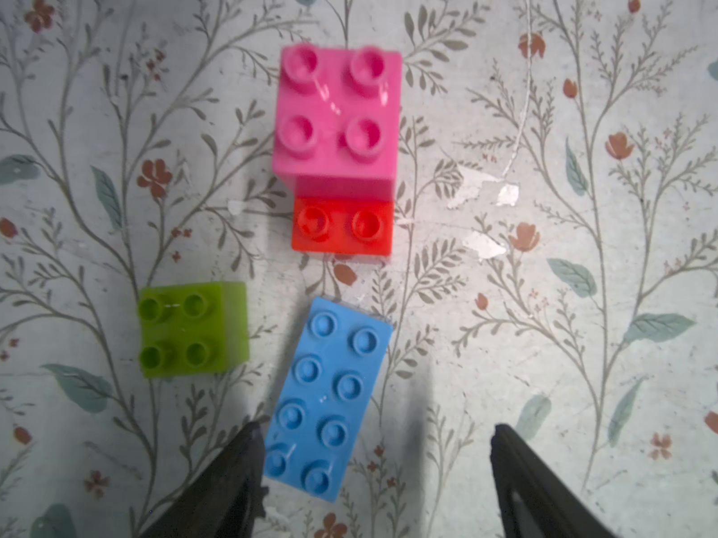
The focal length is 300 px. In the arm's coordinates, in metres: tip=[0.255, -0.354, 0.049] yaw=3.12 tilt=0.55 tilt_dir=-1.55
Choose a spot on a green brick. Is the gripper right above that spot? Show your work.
Green brick: at (193, 316)
Where the gripper would land: (388, 402)
Error right in the picture ~ -0.070 m
Error up in the picture ~ 0.036 m
Picture right, in the arm's axes = (cos(yaw), sin(yaw)) = (cos(3.12), sin(3.12)) = (-1.000, 0.022)
Picture up, in the arm's axes = (-sin(yaw), cos(yaw)) = (-0.022, -1.000)
Move = error right * picture right + error up * picture up = -0.070 * (-1.000, 0.022) + 0.036 * (-0.022, -1.000) = (0.069, -0.038) m
Goal = tip + move = (0.255, -0.354) + (0.069, -0.038) = (0.324, -0.392) m
Length of the move = sqrt(0.069**2 + (-0.038)**2) = 0.079 m
Lined up (within 0.02 m)? 0.079 >= 0.02, so no
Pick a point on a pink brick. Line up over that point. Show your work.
Pink brick: at (339, 88)
Where the gripper would land: (388, 402)
Error right in the picture ~ -0.011 m
Error up in the picture ~ 0.092 m
Picture right, in the arm's axes = (cos(yaw), sin(yaw)) = (cos(3.12), sin(3.12)) = (-1.000, 0.022)
Picture up, in the arm's axes = (-sin(yaw), cos(yaw)) = (-0.022, -1.000)
Move = error right * picture right + error up * picture up = -0.011 * (-1.000, 0.022) + 0.092 * (-0.022, -1.000) = (0.009, -0.092) m
Goal = tip + move = (0.255, -0.354) + (0.009, -0.092) = (0.264, -0.446) m
Length of the move = sqrt(0.009**2 + (-0.092)**2) = 0.092 m
Lined up to begin with (within 0.02 m)? 0.092 >= 0.02, so no
